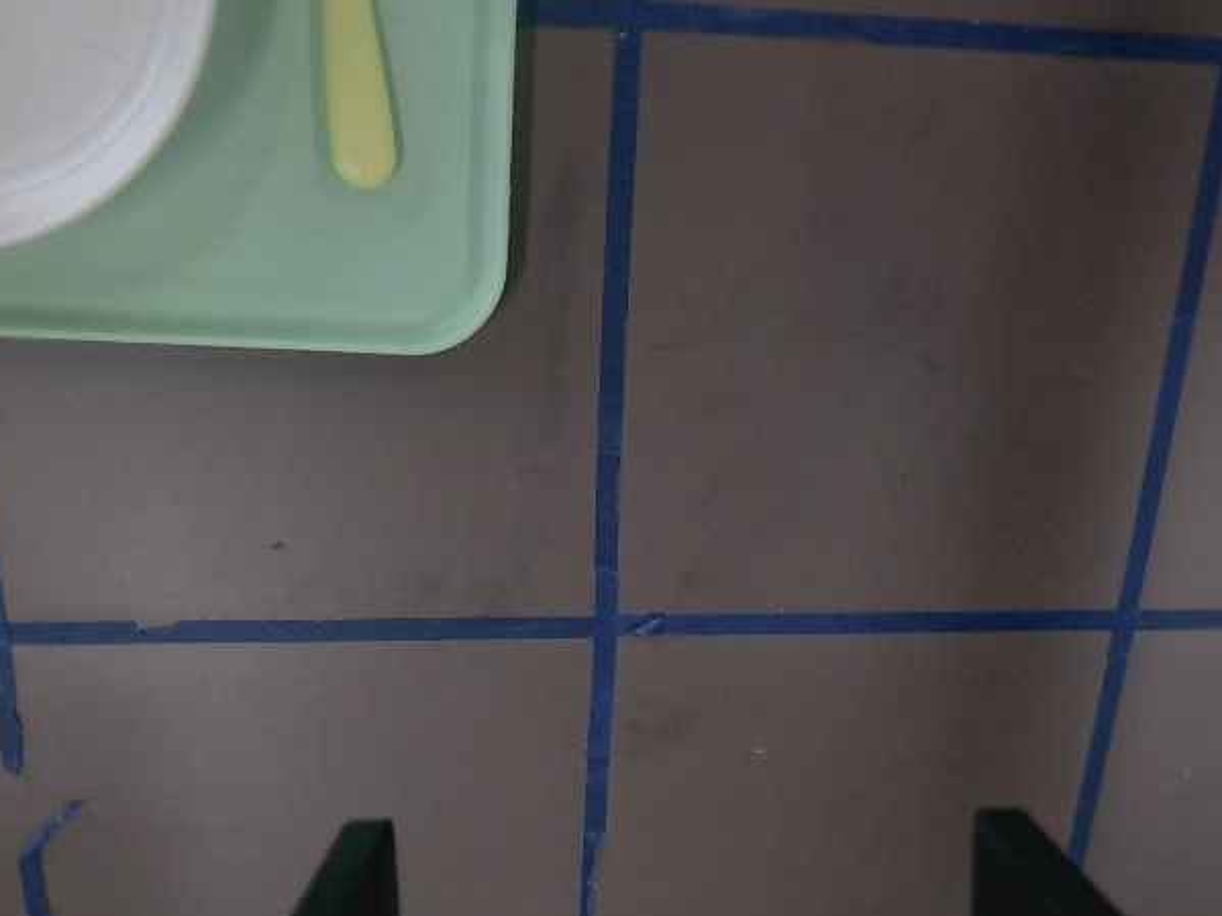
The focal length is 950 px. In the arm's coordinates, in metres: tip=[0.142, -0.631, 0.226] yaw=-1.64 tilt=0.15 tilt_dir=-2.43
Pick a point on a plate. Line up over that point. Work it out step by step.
Plate: at (70, 90)
Going straight down, the gripper lands at: (580, 517)
Gap right in the image ≈ -0.171 m
Gap up in the image ≈ 0.161 m
Image right, in the arm's axes = (cos(yaw), sin(yaw)) = (cos(-1.64), sin(-1.64)) = (-0.069, -0.998)
Image up, in the arm's axes = (-sin(yaw), cos(yaw)) = (0.998, -0.069)
Move = gap right · image right + gap up · image up = -0.171 · (-0.069, -0.998) + 0.161 · (0.998, -0.069) = (0.172, 0.160) m
Goal = tip + move = (0.142, -0.631) + (0.172, 0.160) = (0.314, -0.471) m
Length of the move = √(0.172² + 0.160²) = 0.235 m
Already lined up (within 0.02 m)? 0.235 ≥ 0.02, so no
